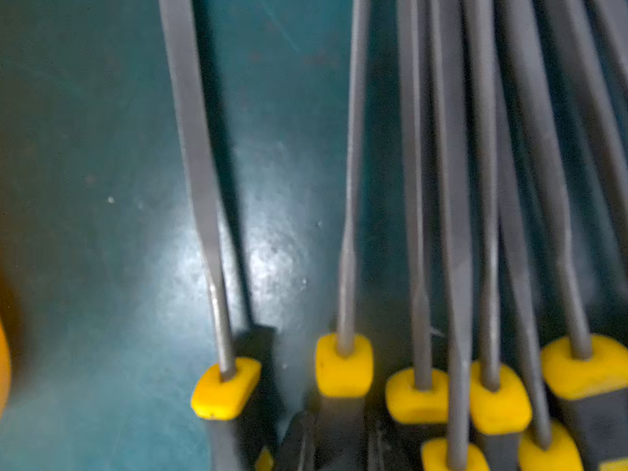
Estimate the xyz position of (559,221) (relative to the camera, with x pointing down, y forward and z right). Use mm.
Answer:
(-2, 65, 46)

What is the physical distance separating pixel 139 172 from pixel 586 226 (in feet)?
0.31

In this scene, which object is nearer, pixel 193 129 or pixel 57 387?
pixel 193 129

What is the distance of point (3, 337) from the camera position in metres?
0.10

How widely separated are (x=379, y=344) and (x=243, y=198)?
0.04 metres

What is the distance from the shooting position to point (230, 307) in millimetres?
88

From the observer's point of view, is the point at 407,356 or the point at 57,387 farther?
the point at 57,387

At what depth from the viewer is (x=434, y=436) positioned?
71mm

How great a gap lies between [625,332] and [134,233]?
0.366 feet

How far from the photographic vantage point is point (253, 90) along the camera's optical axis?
7.2 cm

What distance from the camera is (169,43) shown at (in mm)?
70

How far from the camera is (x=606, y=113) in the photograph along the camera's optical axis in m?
0.06

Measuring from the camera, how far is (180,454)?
0.11m

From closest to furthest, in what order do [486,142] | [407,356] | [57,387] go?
[486,142] < [407,356] < [57,387]

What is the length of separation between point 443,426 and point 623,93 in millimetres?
66

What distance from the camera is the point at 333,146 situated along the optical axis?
7.3cm

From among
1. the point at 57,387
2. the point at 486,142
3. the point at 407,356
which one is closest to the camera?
the point at 486,142

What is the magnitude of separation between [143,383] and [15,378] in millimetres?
42

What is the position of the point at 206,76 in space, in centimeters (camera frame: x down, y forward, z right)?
(-3.0, 7.2, -2.1)

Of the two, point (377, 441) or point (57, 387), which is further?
point (57, 387)

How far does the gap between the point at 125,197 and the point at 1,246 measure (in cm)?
4.0

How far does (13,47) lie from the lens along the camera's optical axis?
0.08 m

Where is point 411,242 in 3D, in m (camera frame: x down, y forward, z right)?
(0.001, 0.070, 0.020)
